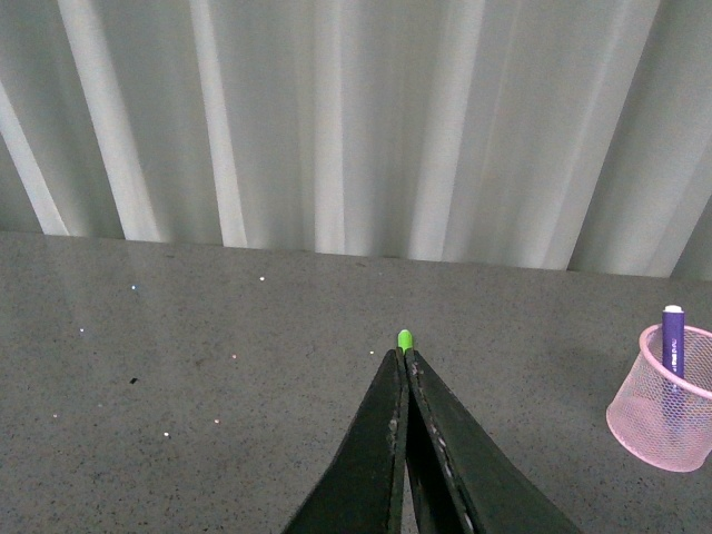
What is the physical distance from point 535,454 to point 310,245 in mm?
437

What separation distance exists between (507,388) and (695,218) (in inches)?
16.62

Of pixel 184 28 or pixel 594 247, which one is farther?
pixel 594 247

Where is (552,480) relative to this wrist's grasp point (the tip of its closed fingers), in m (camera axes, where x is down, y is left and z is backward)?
(0.150, -0.154, -0.263)

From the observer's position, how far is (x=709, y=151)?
559 mm

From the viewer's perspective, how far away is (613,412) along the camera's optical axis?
0.416 metres

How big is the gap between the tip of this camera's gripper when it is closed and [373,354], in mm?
395

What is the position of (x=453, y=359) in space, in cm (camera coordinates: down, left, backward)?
(9.5, -10.7, -48.7)

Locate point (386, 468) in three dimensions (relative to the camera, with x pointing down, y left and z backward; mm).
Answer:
(28, -4, -64)

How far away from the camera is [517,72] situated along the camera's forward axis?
550 mm

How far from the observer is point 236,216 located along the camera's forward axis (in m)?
0.642

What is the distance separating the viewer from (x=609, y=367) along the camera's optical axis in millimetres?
489

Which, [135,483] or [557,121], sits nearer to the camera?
[135,483]

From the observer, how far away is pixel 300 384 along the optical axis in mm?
447

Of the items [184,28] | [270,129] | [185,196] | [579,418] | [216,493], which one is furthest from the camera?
[185,196]

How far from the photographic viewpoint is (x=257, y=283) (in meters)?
0.605

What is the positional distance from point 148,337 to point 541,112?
1.833 ft

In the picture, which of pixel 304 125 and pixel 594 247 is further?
pixel 594 247

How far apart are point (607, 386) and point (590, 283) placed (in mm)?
221

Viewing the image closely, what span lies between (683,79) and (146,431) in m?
0.706

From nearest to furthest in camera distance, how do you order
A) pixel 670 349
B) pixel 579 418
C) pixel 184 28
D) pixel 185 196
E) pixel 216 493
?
pixel 216 493, pixel 670 349, pixel 579 418, pixel 184 28, pixel 185 196

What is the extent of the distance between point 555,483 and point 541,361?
0.509 ft

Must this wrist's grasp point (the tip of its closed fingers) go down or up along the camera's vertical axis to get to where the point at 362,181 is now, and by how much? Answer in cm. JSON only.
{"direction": "up", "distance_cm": 14.8}

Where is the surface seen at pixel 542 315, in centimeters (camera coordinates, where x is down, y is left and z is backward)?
(5.4, -23.9, -56.7)

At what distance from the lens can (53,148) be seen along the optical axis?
0.628m

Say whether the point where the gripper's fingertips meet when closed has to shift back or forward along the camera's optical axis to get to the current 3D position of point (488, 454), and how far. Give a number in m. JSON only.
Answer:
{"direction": "back", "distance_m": 0.034}

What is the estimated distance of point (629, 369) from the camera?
487mm
